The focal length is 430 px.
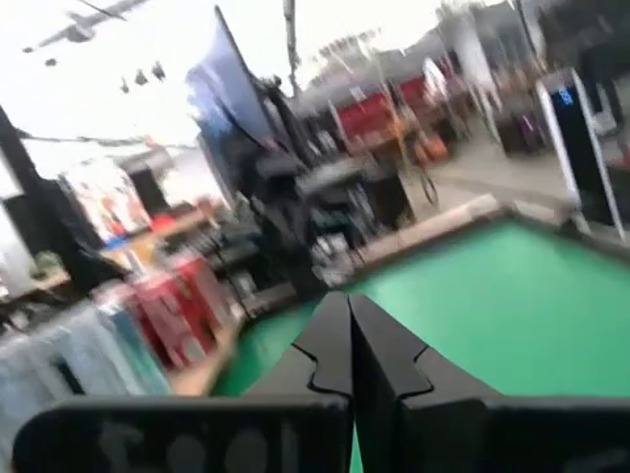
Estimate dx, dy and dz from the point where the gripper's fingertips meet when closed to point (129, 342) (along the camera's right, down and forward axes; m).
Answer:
(-0.208, 0.094, 0.340)

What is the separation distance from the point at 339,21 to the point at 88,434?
550.3 centimetres

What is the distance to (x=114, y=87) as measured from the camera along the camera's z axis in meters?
4.017

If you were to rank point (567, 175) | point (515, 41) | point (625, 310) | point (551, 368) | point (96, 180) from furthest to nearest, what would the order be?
point (515, 41)
point (96, 180)
point (567, 175)
point (625, 310)
point (551, 368)

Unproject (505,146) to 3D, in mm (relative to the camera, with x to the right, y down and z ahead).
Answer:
(2221, -1048, 4975)

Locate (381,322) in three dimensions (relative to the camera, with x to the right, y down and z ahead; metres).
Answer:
(0.013, 0.017, 0.086)

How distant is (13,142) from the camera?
674mm

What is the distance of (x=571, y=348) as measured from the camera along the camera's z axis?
1.208 ft

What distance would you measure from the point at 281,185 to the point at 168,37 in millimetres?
4122

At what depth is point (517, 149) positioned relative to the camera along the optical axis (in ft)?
16.122

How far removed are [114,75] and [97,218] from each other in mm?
1456

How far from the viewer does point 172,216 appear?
334.4cm

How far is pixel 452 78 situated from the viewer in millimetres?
5194

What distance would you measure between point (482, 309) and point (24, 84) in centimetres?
471.2

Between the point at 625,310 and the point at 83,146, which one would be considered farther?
the point at 83,146

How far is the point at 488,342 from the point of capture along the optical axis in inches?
16.77

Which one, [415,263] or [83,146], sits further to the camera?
[83,146]

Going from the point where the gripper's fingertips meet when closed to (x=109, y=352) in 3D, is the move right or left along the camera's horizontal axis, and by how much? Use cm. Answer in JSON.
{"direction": "left", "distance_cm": 22.0}

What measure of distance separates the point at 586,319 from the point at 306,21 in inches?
203.91

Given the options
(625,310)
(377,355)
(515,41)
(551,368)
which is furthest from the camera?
(515,41)

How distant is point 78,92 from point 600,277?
456.0 centimetres

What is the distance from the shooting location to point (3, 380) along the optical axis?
362mm

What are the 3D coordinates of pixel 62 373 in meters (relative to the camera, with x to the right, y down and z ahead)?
(-0.238, 0.129, 0.391)

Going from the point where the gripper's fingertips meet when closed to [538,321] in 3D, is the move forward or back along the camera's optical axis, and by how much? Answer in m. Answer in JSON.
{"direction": "forward", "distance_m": 0.316}

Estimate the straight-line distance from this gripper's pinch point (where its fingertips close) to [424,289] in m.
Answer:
0.519

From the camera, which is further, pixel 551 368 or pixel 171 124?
pixel 171 124

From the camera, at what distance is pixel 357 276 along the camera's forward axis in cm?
74.4
